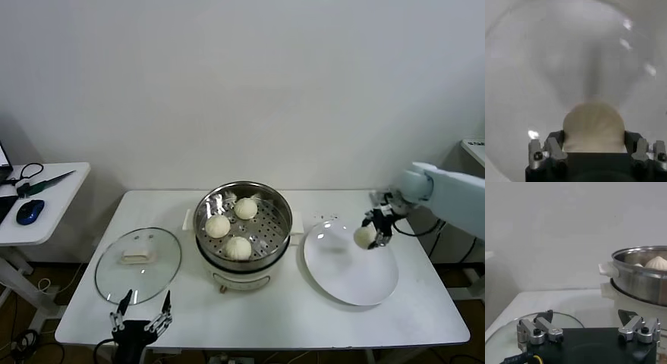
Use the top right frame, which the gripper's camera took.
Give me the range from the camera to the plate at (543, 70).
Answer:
Approximately 31.5 cm
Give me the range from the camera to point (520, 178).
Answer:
Approximately 29.3 cm
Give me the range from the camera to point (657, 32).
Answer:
Approximately 33.3 cm
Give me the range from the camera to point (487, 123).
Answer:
Approximately 30.0 cm
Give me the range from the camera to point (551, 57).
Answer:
Approximately 31.5 cm
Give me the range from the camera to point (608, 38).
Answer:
Approximately 31.6 cm
